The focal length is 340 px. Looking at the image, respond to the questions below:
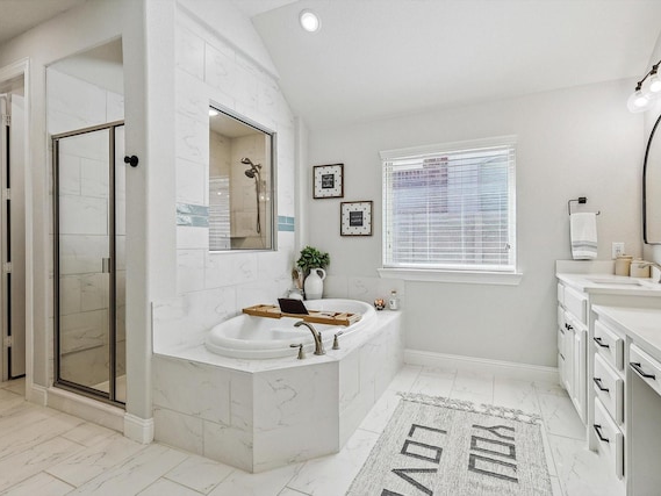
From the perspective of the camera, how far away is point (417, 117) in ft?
10.4

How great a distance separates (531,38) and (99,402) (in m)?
3.93

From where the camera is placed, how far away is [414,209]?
3.23 metres

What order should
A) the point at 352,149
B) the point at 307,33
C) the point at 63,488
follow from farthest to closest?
the point at 352,149, the point at 307,33, the point at 63,488

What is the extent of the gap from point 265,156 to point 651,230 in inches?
120

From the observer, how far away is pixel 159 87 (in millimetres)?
2101

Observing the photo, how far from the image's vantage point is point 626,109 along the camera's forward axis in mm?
2437

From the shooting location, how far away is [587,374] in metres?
1.84

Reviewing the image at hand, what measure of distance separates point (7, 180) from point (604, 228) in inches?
192

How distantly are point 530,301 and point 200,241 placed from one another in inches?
104

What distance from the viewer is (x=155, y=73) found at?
2.07 m

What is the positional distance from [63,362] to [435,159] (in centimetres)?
341

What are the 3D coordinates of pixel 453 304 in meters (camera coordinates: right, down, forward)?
(1.12, 0.52, 3.03)

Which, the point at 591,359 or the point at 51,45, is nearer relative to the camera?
the point at 591,359

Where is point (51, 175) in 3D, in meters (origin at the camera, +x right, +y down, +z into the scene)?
(-1.99, -0.52, 2.54)

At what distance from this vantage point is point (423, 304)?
3151 millimetres

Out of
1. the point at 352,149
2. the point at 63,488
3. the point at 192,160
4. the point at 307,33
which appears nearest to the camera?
the point at 63,488

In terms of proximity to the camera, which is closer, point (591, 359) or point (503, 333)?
point (591, 359)

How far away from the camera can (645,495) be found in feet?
4.23

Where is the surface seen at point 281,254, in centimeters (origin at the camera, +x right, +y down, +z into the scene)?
(-46, 7, 331)

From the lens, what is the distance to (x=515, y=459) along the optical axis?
1782mm

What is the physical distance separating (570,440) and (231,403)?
1.96m

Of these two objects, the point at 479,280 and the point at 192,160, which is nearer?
the point at 192,160
